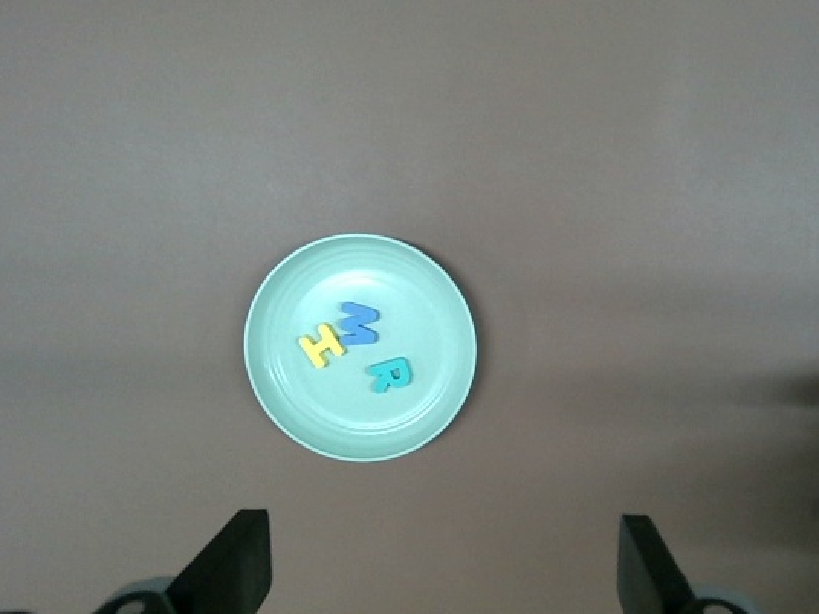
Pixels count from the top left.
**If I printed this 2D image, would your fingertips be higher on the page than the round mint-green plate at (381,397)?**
No.

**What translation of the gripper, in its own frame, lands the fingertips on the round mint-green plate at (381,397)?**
Go 0.082 meters left, 0.040 meters down and 0.366 meters forward.

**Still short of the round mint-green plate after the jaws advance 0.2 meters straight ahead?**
yes

